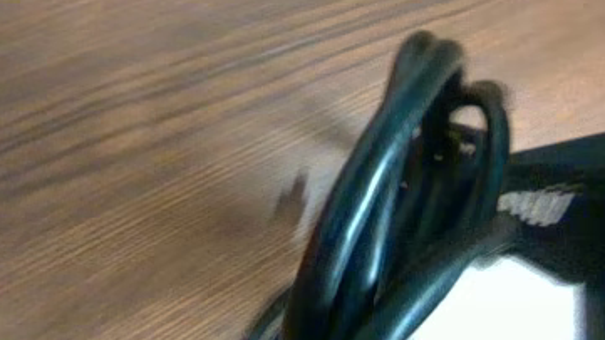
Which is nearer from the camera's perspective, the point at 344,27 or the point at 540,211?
the point at 540,211

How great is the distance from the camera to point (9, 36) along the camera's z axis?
0.744 ft

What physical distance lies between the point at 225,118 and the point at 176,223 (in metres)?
0.06

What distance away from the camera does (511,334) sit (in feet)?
1.06

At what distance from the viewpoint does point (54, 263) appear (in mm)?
219

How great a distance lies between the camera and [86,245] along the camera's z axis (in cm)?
22.6

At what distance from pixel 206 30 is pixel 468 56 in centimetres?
17.1

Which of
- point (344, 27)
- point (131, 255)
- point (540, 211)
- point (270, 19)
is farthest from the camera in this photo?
point (344, 27)

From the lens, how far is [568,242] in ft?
0.65

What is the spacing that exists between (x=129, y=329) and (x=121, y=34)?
129mm

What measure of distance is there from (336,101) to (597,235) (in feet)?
0.49

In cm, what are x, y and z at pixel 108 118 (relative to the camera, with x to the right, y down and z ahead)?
(-8.4, -2.2, 23.9)

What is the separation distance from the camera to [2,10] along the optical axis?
22.7cm

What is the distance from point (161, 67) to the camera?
25.4cm

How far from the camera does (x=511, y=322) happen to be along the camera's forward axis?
12.84 inches

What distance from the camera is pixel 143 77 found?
0.25m

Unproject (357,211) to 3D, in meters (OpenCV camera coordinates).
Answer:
(0.008, 0.006, 0.081)

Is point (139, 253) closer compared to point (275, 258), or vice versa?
point (139, 253)

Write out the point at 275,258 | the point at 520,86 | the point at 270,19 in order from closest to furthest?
the point at 275,258 → the point at 270,19 → the point at 520,86

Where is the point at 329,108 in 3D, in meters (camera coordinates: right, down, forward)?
(0.014, -0.033, 0.292)

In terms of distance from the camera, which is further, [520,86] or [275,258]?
[520,86]

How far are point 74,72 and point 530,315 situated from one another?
29.2 centimetres

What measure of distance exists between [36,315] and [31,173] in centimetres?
5.7
